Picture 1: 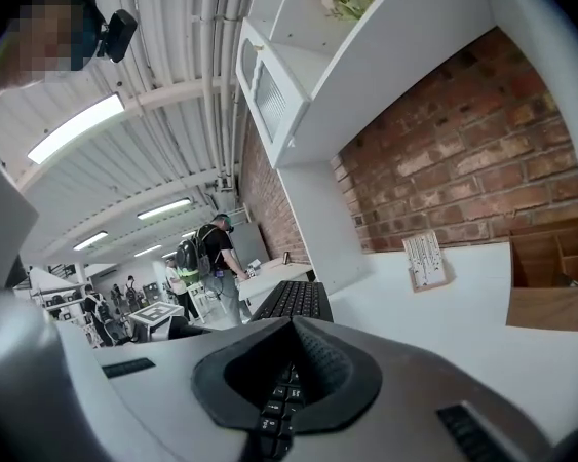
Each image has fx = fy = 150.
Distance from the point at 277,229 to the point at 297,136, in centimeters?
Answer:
153.3
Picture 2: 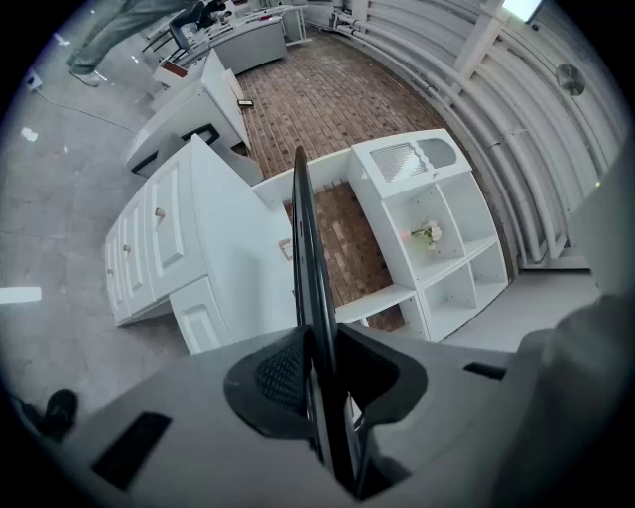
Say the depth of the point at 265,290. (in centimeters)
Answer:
43.9
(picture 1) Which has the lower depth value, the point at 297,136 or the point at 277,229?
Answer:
point at 297,136
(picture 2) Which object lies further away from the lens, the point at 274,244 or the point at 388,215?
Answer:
point at 274,244
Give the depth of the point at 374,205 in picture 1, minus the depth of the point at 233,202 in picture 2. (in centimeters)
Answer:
14.8
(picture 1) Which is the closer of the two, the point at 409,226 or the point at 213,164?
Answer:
point at 409,226
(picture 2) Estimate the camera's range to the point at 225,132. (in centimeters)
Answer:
74.3
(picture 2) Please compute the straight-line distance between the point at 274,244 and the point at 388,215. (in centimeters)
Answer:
53.7
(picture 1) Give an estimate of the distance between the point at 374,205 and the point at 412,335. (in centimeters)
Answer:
49.2
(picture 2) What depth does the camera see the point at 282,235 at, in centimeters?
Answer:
85.7
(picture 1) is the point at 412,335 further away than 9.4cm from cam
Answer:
yes
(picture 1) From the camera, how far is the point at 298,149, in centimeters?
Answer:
47.5
